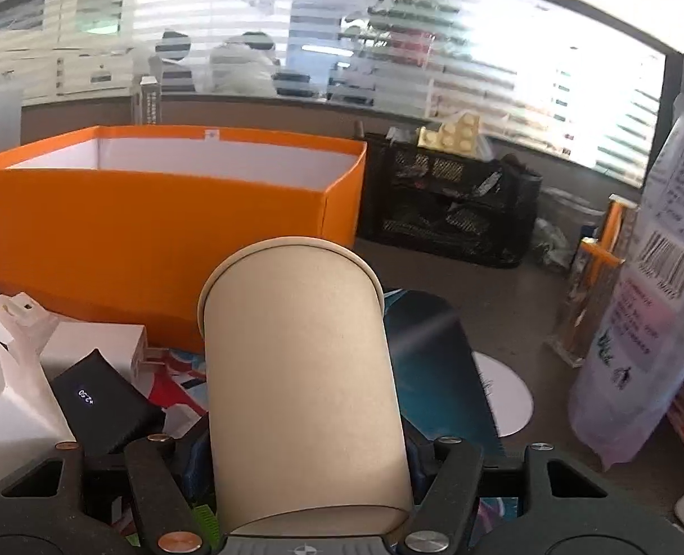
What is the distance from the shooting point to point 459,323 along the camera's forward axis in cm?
30.4

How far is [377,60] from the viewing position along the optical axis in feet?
1.508

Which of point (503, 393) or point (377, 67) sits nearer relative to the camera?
point (503, 393)

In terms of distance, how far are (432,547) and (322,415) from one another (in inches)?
1.81

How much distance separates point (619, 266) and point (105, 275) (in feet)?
1.053

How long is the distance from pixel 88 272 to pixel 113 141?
239 mm

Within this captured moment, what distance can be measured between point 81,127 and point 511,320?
0.629m

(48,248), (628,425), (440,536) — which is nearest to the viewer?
(440,536)

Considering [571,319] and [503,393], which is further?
[571,319]

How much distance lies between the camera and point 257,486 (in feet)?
0.275

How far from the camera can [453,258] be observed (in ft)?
1.418

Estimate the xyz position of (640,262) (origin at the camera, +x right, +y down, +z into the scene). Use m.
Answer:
(0.161, -0.013, 0.184)

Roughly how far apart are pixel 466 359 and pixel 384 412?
0.175 meters

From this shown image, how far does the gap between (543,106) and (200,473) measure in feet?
1.737

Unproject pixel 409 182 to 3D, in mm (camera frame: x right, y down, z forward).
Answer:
(70, -97, 418)

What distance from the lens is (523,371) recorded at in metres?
0.261

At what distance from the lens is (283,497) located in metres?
0.081

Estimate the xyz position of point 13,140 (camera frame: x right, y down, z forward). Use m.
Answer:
(-0.424, -0.198, 0.408)

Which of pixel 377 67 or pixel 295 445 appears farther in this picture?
pixel 377 67

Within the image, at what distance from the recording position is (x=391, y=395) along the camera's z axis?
110mm

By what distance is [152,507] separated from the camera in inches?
2.35

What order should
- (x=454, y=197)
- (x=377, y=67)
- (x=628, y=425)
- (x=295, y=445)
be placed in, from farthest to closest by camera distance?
(x=377, y=67)
(x=454, y=197)
(x=628, y=425)
(x=295, y=445)

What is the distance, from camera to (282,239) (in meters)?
0.130
